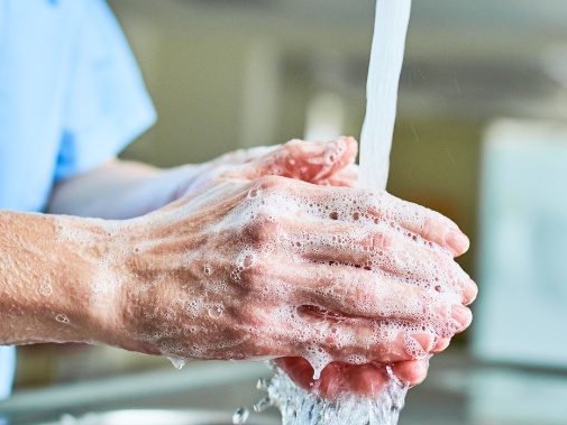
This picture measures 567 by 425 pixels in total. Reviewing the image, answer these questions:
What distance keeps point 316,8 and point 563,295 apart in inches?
89.9

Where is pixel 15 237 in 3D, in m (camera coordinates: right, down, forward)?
(-0.12, 0.01, 0.39)

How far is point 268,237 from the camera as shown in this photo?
397 millimetres

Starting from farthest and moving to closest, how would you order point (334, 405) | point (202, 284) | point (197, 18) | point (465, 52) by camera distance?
point (465, 52) → point (197, 18) → point (334, 405) → point (202, 284)

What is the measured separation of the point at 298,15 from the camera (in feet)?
13.5

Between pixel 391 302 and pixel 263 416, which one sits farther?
pixel 263 416

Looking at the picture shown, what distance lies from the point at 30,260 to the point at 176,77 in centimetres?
469

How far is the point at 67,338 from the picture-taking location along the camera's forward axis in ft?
1.35

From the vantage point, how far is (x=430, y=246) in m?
0.42

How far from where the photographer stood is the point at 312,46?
4.94 metres

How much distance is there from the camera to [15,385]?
3209 millimetres

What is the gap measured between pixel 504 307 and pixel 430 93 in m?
4.43

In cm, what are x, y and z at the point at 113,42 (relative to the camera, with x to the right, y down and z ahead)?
(-15, -15, 82)

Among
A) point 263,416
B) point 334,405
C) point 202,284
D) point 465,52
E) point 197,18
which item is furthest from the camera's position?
point 465,52

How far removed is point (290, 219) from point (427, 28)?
4.22 metres

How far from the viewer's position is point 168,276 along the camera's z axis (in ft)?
1.30

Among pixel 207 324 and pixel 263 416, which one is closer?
pixel 207 324

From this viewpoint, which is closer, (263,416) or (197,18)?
(263,416)

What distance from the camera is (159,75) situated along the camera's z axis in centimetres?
497

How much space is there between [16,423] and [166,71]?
4.43m

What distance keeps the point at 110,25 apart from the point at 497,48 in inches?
174

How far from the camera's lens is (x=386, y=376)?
0.49 metres

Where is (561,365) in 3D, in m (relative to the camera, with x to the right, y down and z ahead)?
(0.52, 0.29, 1.82)
